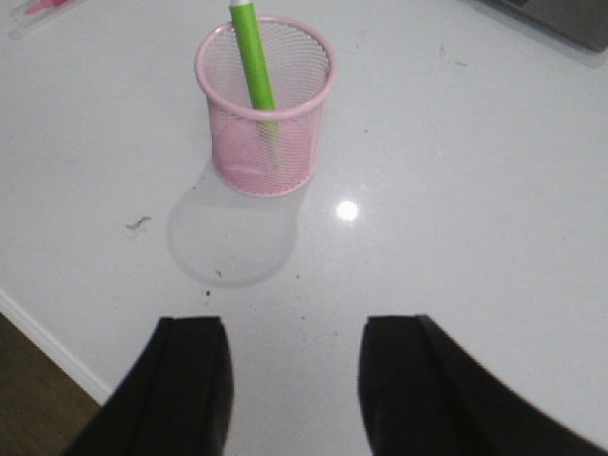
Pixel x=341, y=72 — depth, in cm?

Roughly 49.2 cm.

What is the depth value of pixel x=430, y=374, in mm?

It's roughly 99 mm from the lens.

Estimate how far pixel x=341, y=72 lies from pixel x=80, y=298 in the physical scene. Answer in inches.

I'd say 11.1 in.

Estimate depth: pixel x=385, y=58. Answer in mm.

Maybe 503 mm.

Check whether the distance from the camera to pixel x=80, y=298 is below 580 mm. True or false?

True.

